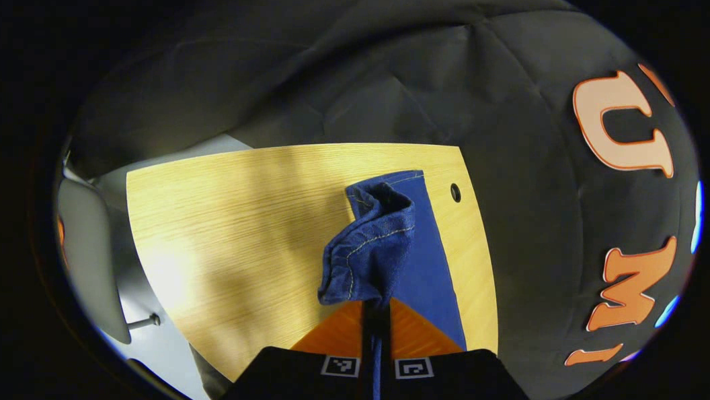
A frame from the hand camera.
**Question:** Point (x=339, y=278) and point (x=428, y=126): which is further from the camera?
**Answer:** Point (x=428, y=126)

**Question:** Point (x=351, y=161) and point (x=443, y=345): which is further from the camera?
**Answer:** Point (x=351, y=161)

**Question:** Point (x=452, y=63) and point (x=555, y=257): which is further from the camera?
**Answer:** Point (x=452, y=63)

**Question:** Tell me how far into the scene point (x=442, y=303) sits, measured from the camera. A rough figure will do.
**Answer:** 411 mm

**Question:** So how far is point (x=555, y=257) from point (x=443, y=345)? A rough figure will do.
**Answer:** 621 mm

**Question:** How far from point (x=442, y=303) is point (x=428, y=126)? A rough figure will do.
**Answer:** 649 mm

